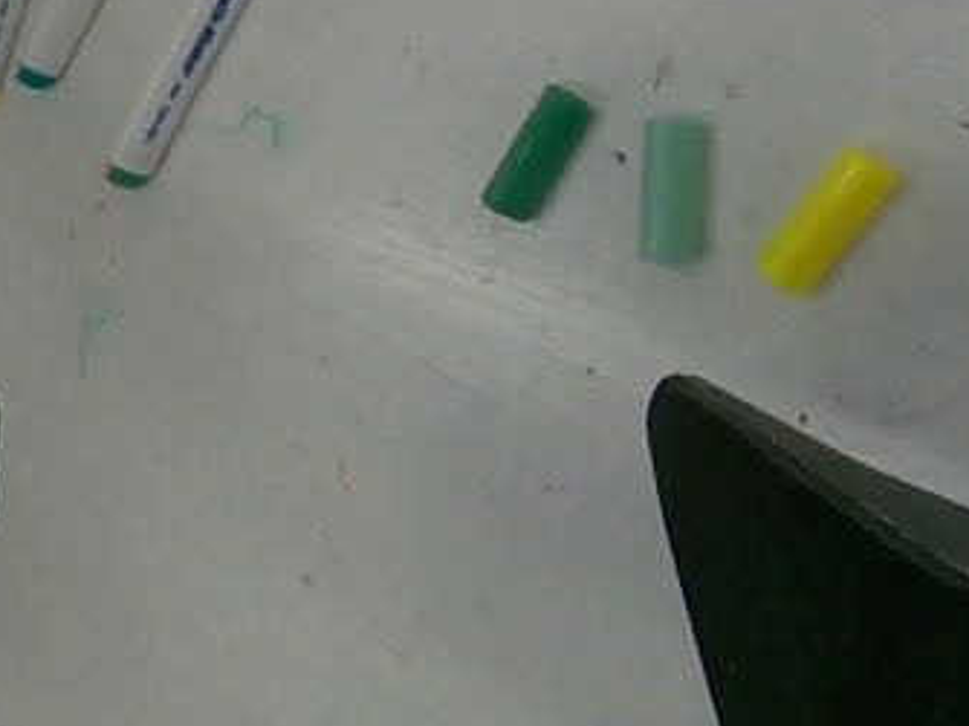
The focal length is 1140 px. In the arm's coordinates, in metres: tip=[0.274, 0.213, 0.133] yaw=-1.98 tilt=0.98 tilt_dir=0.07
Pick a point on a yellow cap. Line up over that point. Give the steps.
Yellow cap: at (851, 186)
Spot straight below the gripper: (639, 272)
Offset right in the picture: about 0.044 m
Offset up in the picture: about 0.019 m
Picture right, in the arm's axes = (cos(yaw), sin(yaw)) = (cos(-1.98), sin(-1.98)) = (-0.398, -0.917)
Picture up, in the arm's axes = (-sin(yaw), cos(yaw)) = (0.917, -0.398)
Move = offset right * picture right + offset up * picture up = 0.044 * (-0.398, -0.917) + 0.019 * (0.917, -0.398) = (0.000, -0.048) m
New position = tip + move = (0.274, 0.213) + (0.000, -0.048) = (0.274, 0.165) m
Distance to move = sqrt(0.000^2 + (-0.048)^2) = 0.048 m
Lined up before moving (within 0.02 m)? 0.048 >= 0.02, so no
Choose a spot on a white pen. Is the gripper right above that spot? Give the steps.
White pen: at (140, 151)
Spot straight below the gripper: (639, 272)
Offset right in the picture: about -0.138 m
Offset up in the picture: about 0.026 m
Picture right, in the arm's axes = (cos(yaw), sin(yaw)) = (cos(-1.98), sin(-1.98)) = (-0.398, -0.917)
Picture up, in the arm's axes = (-sin(yaw), cos(yaw)) = (0.917, -0.398)
Move = offset right * picture right + offset up * picture up = -0.138 * (-0.398, -0.917) + 0.026 * (0.917, -0.398) = (0.079, 0.116) m
New position = tip + move = (0.274, 0.213) + (0.079, 0.116) = (0.353, 0.329) m
Distance to move = sqrt(0.079^2 + 0.116^2) = 0.140 m
Lined up (within 0.02 m)? 0.140 >= 0.02, so no
